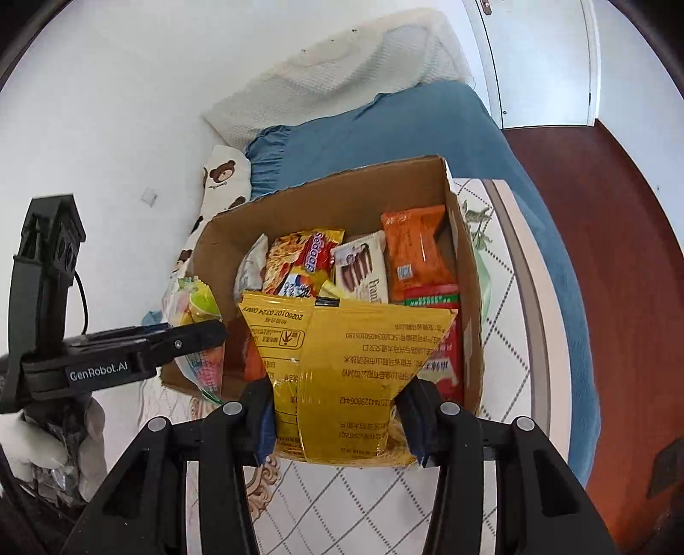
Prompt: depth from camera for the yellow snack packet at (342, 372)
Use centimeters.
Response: Approx. 8.5cm.

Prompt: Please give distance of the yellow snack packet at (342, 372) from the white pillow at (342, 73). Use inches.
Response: Approx. 53.0in.

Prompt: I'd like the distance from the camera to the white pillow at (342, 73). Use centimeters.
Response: Approx. 94.4cm.

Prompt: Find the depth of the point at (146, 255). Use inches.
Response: Approx. 36.6in.

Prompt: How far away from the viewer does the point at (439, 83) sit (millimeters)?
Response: Approx. 873mm.

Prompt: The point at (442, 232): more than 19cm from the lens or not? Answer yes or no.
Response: Yes.

